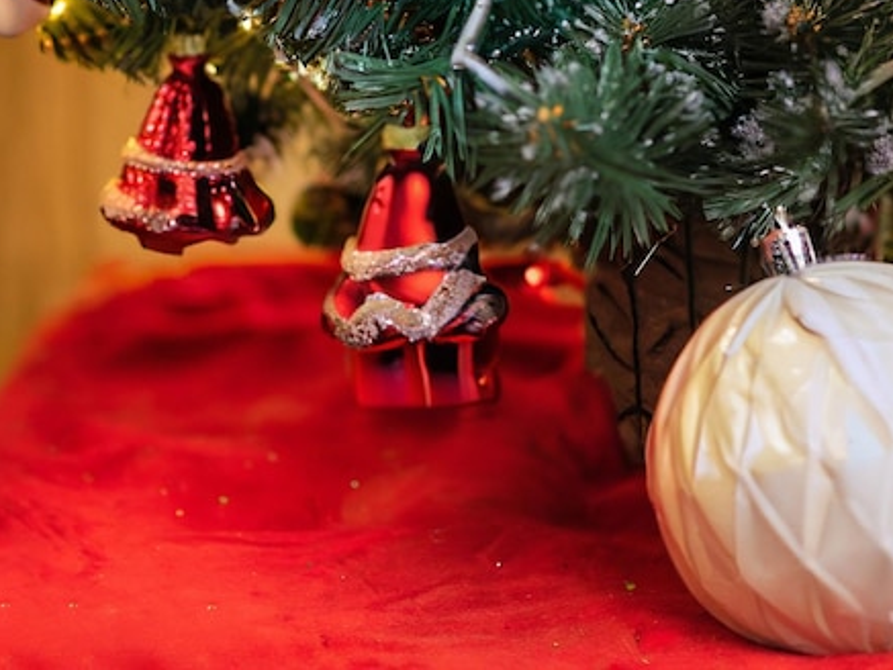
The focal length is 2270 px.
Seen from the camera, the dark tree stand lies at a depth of 0.63 metres.
